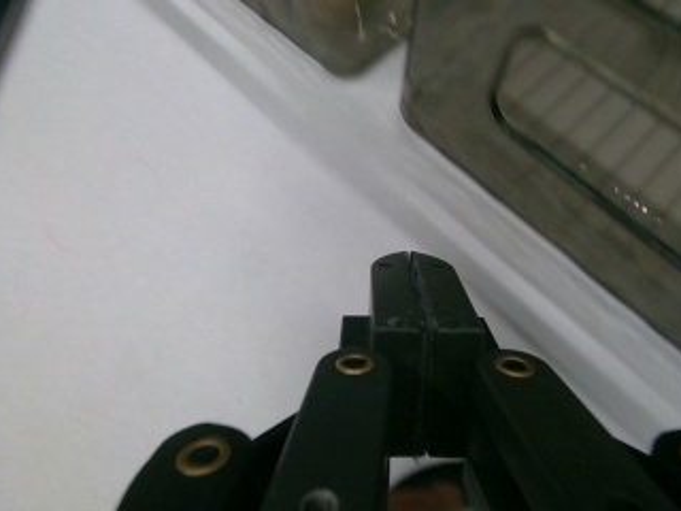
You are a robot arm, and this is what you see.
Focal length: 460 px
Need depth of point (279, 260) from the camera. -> ~148 mm
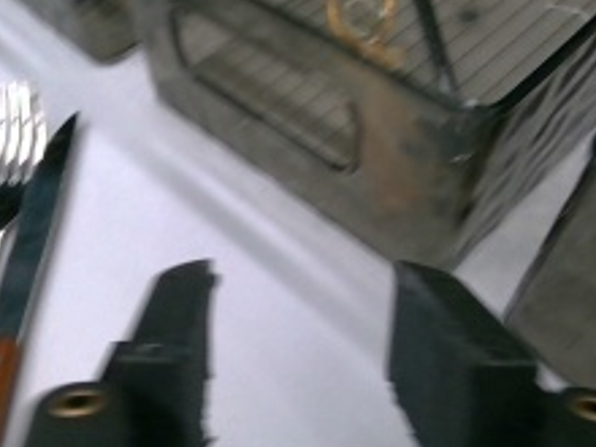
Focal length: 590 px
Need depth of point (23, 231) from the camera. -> ~212 mm
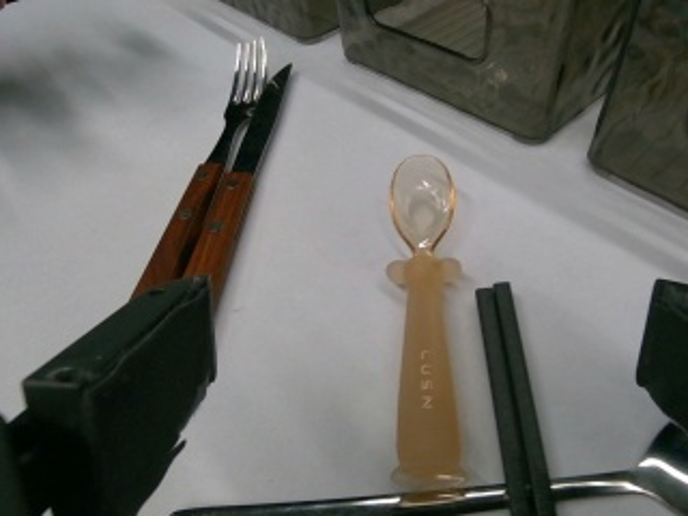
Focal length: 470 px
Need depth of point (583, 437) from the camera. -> ~132 mm
